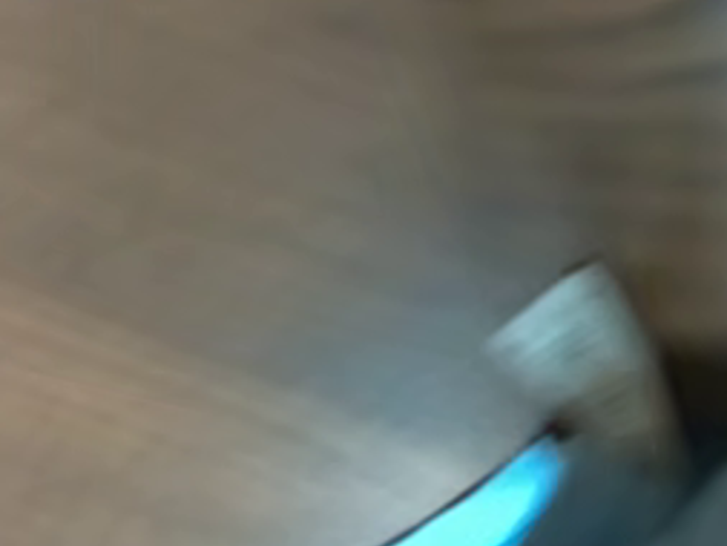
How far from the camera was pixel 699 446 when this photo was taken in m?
0.19

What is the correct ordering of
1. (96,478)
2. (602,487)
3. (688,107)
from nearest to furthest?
1. (688,107)
2. (602,487)
3. (96,478)

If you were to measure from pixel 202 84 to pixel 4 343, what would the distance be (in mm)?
87

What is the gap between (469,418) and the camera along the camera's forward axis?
20.6cm

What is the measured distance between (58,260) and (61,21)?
0.05 meters

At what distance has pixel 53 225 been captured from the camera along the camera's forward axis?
22.3 centimetres

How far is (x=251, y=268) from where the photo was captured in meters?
0.21

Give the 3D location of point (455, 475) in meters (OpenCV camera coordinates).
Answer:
(0.021, 0.047, 0.213)

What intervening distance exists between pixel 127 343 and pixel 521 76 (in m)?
0.11

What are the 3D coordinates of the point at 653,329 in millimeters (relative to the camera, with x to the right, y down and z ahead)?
(59, 11, 183)

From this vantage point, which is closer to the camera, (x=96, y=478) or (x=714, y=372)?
(x=714, y=372)

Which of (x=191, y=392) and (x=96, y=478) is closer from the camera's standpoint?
(x=191, y=392)

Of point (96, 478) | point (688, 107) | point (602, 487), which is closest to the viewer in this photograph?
point (688, 107)

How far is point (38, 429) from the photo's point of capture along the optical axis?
249 mm

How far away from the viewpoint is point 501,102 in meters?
0.18

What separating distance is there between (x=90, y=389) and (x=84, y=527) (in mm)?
44

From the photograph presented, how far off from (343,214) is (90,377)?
3.16 inches

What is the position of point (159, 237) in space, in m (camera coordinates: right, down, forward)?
(-0.042, -0.007, 0.215)

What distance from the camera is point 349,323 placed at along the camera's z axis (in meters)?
0.21

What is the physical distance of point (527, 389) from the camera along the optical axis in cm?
19.9

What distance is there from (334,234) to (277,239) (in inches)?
0.52

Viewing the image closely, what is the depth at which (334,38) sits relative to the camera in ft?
0.60

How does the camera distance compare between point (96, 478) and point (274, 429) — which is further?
point (96, 478)
